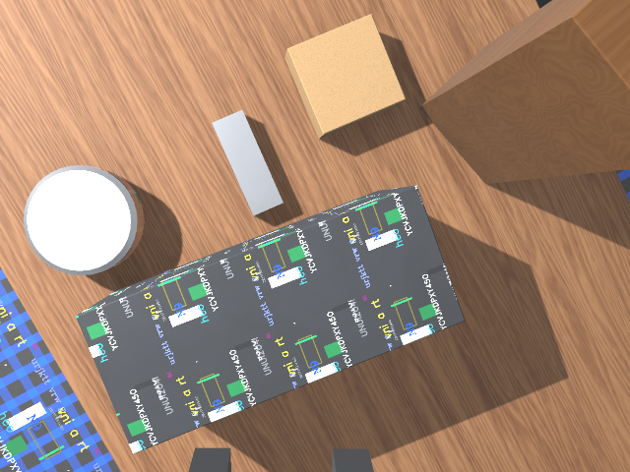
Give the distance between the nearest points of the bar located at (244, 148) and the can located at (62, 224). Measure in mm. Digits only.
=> 80
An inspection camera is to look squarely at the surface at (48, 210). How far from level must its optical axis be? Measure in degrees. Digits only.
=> 90
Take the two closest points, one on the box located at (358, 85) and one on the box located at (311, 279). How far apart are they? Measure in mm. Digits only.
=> 59
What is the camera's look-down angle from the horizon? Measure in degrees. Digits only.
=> 82
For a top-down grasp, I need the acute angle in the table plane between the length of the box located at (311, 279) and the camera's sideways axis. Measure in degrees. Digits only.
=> 21
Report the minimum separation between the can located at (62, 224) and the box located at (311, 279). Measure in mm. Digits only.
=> 19
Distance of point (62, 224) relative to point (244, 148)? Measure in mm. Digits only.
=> 152
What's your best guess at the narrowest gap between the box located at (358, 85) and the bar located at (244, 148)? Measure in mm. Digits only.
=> 50
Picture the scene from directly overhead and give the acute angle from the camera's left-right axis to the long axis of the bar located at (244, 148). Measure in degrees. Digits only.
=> 66
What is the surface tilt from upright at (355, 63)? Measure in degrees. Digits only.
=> 90
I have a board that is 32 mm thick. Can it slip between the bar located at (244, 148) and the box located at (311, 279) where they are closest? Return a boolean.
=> false
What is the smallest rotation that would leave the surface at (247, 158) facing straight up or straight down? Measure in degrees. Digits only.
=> 0
